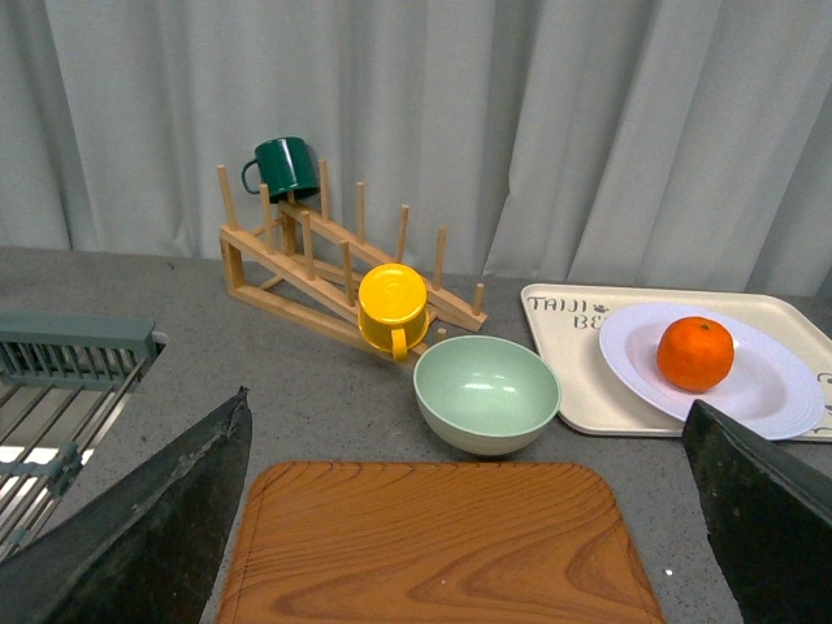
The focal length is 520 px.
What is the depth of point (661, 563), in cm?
39.6
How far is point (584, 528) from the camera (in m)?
0.411
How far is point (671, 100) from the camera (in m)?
0.616
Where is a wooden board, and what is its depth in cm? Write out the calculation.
Pixel: (442, 547)
Opposite edges: (235, 542), (632, 542)
Span in pixels = 632 − 235 = 397 px
Physical span ≈ 30.4 cm
Distance from the camera = focal length × physical span ÷ span in pixels = 520 × 30.4 ÷ 397 = 39.8 cm
